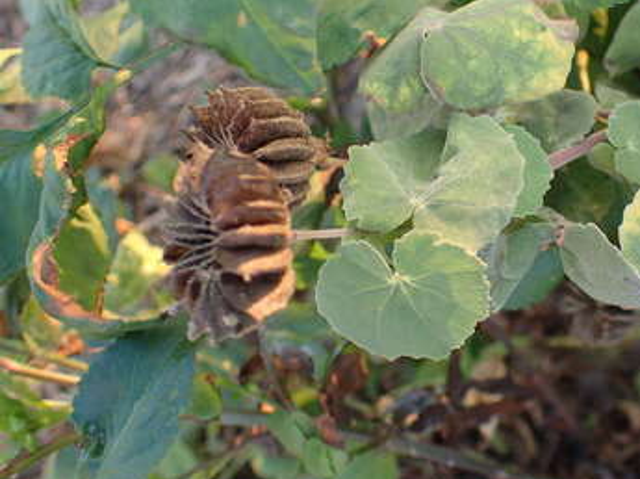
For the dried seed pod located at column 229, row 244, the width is 14 millimeters.
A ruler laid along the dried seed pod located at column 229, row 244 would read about 21 millimeters.
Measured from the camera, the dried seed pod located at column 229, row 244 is 163 millimeters away.
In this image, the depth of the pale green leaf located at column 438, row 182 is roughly 172 millimeters.
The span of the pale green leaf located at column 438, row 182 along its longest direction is 21 millimeters.
